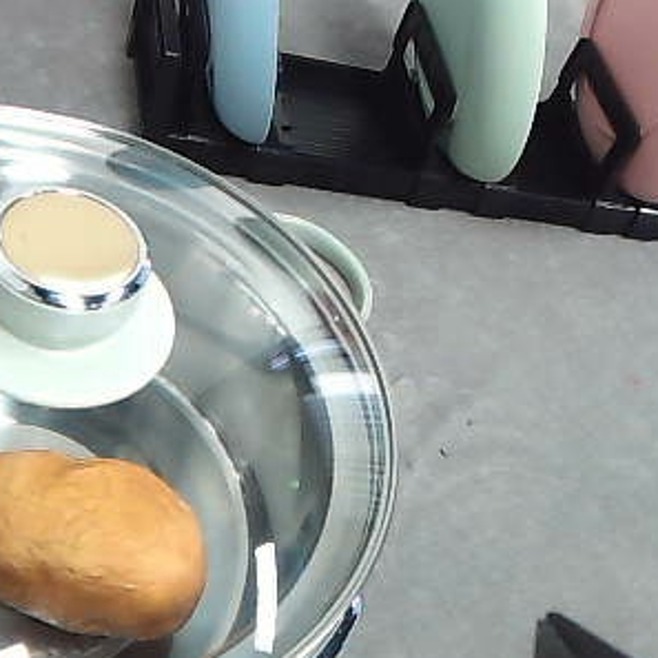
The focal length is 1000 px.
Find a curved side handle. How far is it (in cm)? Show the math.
Pixel: (331, 251)
Endpoints: (300, 218), (372, 302)
Apparent size = sqrt((372 - 300)^2 + (302 - 218)^2) = 111 px
Actual size ≈ 4.8 cm
Depth = focal length * actual size / apparent size = 1000 * 4.8 / 111 = 43.2 cm
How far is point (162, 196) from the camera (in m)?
0.39
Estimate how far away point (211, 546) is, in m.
0.41
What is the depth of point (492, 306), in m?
0.63
